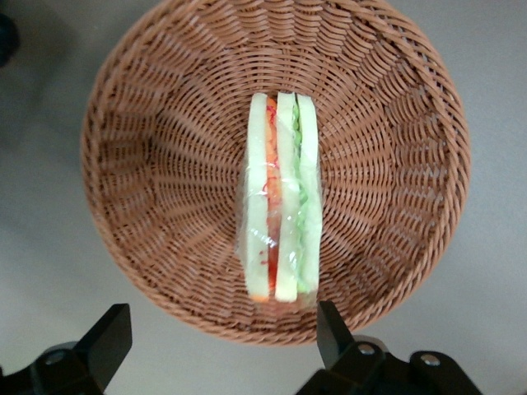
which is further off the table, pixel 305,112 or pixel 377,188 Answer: pixel 305,112
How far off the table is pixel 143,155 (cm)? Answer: 1.9 centimetres
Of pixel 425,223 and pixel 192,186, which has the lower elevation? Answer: pixel 192,186
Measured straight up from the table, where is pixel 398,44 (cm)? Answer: 5.9 centimetres
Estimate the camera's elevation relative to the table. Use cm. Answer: 28.9 centimetres
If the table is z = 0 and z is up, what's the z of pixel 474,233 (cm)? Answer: 0.0 centimetres
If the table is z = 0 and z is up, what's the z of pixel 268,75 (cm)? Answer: 1.6 centimetres
